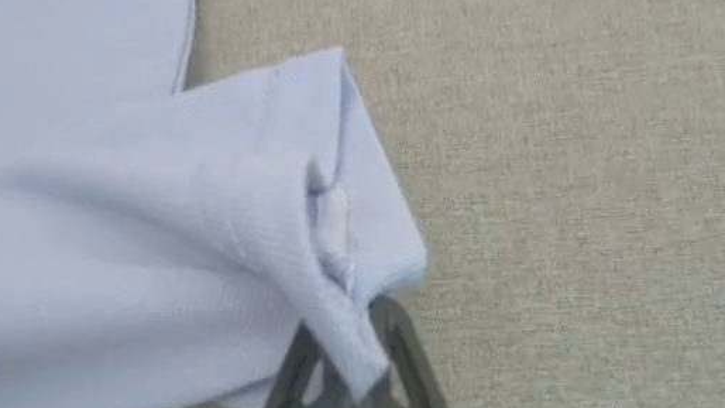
### Is point (264, 52) less than 14 centimetres out from the lens?
no

### Is point (179, 67) less than 15 centimetres out from the lens?
no

### Is point (222, 7) less than 18 centimetres out from the lens?
no

### Is point (27, 129) less than 50 centimetres out from the lens?
yes

### Is point (707, 285) less than 10 centimetres out from the lens?
no

### Is point (593, 294) less than 30 centimetres out from the lens?
yes

### Depth to point (477, 160), please. In cm, please.
22.7 centimetres

